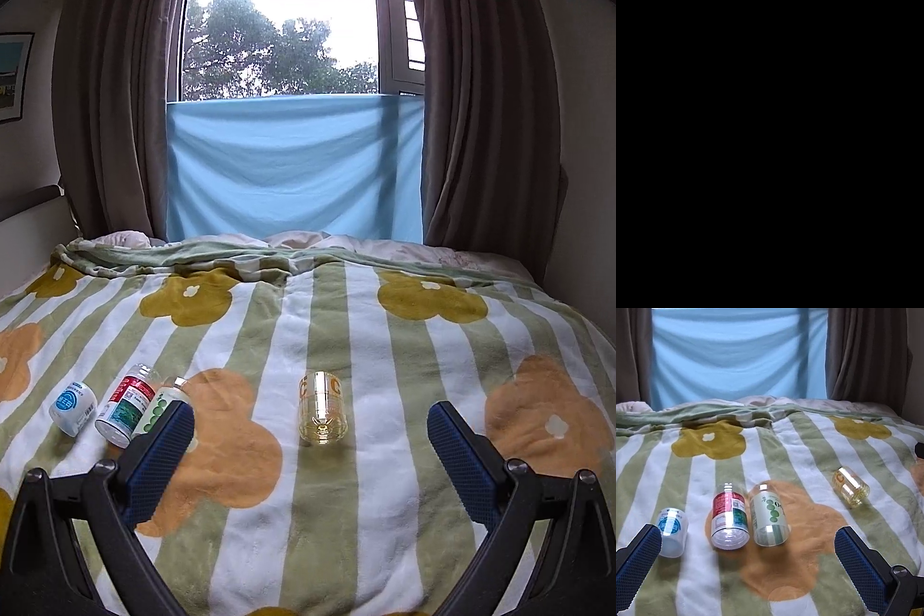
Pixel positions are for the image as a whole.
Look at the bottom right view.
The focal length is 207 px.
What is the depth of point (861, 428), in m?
0.664
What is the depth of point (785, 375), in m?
1.165
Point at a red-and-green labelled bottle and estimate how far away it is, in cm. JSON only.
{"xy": [730, 518], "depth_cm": 32.9}
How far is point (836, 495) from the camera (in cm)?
44.7
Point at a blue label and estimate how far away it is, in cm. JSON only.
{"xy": [672, 531], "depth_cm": 30.6}
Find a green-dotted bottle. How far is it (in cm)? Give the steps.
Location: (770, 520)
Opposite edges: (751, 517), (784, 513)
Apparent span = √((784 − 751)² + (517 − 513)²) = 33 px
Actual span ≈ 5.7 cm
Distance from the camera = focal length × actual span / apparent span = 207 × 5.7 / 33 = 35.8 cm
